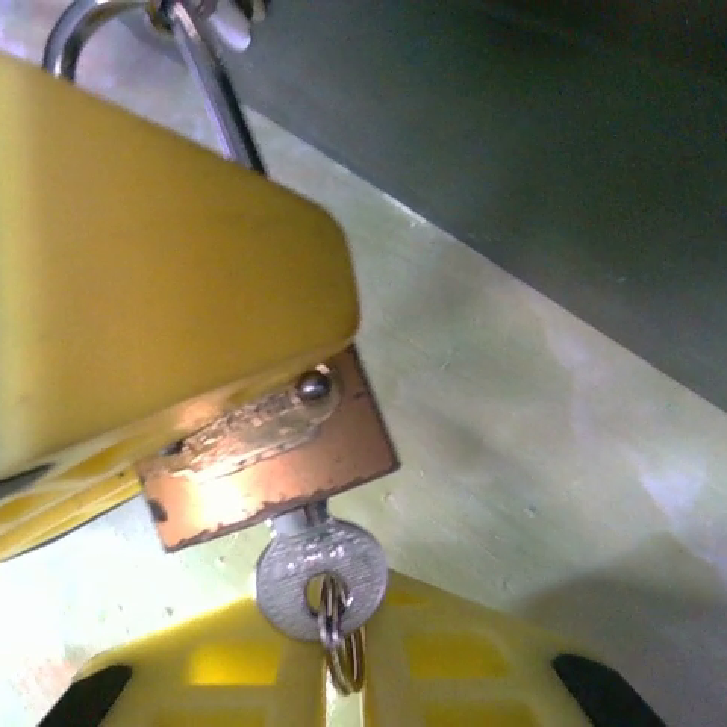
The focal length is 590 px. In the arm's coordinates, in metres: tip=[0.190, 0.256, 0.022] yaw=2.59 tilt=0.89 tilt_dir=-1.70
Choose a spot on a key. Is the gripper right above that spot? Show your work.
Key: at (318, 574)
Going straight down, the gripper lands at: (368, 593)
Error right in the picture ≈ 0.009 m (measured in the arm's xy plane; from this camera angle, the point appears left of the landing spot)
Error up in the picture ≈ 0.002 m
Picture right, in the arm's axes = (cos(yaw), sin(yaw)) = (cos(2.59), sin(2.59)) = (-0.852, 0.524)
Picture up, in the arm's axes = (-sin(yaw), cos(yaw)) = (-0.524, -0.852)
Move = error right × picture right + error up × picture up = 0.009 × (-0.852, 0.524) + 0.002 × (-0.524, -0.852) = (-0.009, 0.003) m
Goal = tip + move = (0.190, 0.256) + (-0.009, 0.003) = (0.181, 0.259) m
Distance to move = √((-0.009)² + 0.003²) = 0.009 m
Lined up (within 0.02 m)? 0.009 < 0.02, so yes
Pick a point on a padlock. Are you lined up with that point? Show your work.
Padlock: at (267, 464)
Going straight down, the gripper lands at: (368, 593)
Error right in the picture ≈ 0.009 m (measured in the arm's xy plane; from this camera angle, the point appears left of the landing spot)
Error up in the picture ≈ 0.014 m
Picture right, in the arm's axes = (cos(yaw), sin(yaw)) = (cos(2.59), sin(2.59)) = (-0.852, 0.524)
Picture up, in the arm's axes = (-sin(yaw), cos(yaw)) = (-0.524, -0.852)
Move = error right × picture right + error up × picture up = 0.009 × (-0.852, 0.524) + 0.014 × (-0.524, -0.852) = (-0.015, -0.007) m
Goal = tip + move = (0.190, 0.256) + (-0.015, -0.007) = (0.175, 0.249) m
Distance to move = √((-0.015)² + (-0.007)²) = 0.017 m
Lined up (within 0.02 m)? 0.017 < 0.02, so yes
